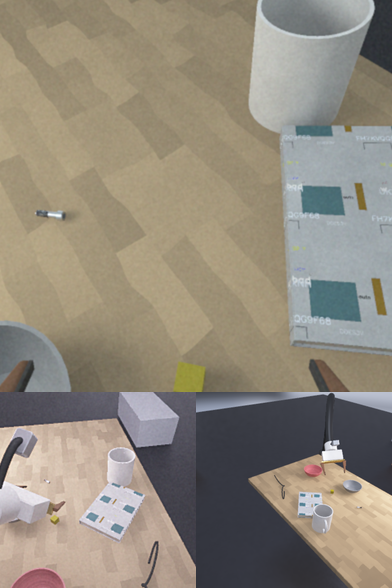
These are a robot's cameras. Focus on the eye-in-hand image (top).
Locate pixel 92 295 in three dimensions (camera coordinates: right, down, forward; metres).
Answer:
(-0.081, 0.077, 0.289)

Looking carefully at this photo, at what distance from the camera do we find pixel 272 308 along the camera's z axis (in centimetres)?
27.9

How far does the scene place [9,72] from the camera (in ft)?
1.469

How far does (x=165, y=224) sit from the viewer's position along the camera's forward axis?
0.321 metres

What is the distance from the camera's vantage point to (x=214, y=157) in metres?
0.358

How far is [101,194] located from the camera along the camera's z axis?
1.120 ft

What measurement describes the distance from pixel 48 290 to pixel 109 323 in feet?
0.195

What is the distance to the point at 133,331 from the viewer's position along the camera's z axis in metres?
0.273

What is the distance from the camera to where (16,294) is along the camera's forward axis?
0.292 meters

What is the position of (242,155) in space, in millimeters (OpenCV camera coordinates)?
(42, -38, 358)

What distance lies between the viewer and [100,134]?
0.382m

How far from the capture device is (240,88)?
407 mm

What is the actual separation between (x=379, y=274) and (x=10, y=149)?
0.349 metres

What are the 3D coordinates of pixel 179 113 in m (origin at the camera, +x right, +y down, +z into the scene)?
(-0.017, -0.086, 0.393)
